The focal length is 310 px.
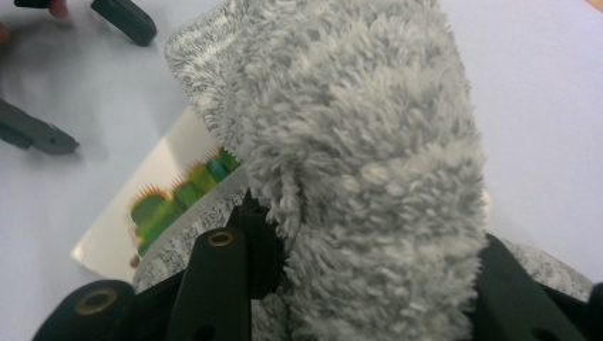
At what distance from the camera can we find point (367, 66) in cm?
6.5

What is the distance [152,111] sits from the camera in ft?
0.672

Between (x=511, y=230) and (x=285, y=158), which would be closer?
(x=285, y=158)

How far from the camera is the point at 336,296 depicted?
0.066 m

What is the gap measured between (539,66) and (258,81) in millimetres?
248

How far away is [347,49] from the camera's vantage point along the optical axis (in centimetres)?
6.7

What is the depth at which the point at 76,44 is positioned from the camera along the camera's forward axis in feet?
0.755

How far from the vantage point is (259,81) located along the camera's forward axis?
7.7 cm

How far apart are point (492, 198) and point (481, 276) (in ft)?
0.464

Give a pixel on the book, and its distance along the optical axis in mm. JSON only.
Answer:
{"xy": [135, 213], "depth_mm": 155}

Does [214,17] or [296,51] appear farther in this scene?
[214,17]

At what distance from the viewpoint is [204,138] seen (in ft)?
0.582

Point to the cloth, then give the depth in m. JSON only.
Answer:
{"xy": [356, 142], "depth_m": 0.063}

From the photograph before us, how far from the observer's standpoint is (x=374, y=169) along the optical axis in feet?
0.202

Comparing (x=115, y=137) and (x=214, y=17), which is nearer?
(x=214, y=17)

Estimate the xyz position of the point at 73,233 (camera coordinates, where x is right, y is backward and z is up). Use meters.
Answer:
(-0.123, -0.166, -0.035)

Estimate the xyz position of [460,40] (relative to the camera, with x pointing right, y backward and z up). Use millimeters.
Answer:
(124, -239, 101)

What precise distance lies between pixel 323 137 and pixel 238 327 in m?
0.039

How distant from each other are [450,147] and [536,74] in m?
0.226
